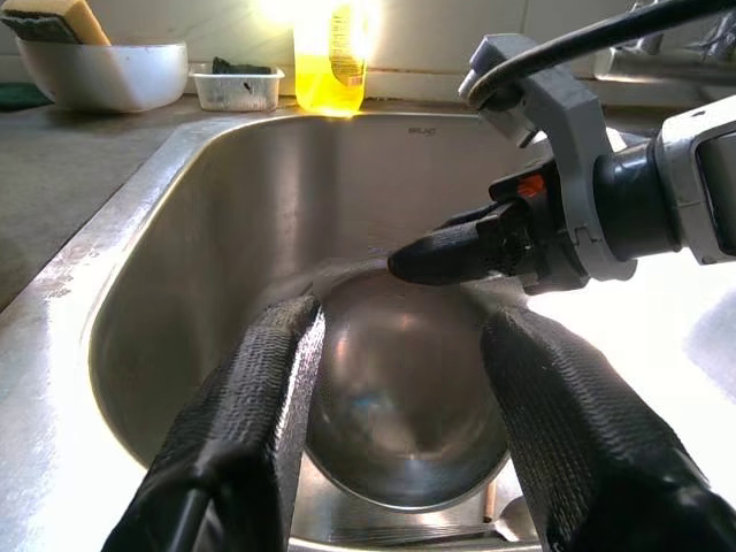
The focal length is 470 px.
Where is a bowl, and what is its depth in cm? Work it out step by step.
Pixel: (83, 77)
Opposite edges: (100, 111), (102, 46)
Size in the image = sqrt((102 - 100)^2 + (111 - 46)^2) = 65 px
Physical size ≈ 5.5 cm
Depth = focal length * physical size / size in the image = 470 * 5.5 / 65 = 39.8 cm
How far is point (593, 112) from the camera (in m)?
0.183
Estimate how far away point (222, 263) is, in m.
0.370
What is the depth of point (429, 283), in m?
0.224
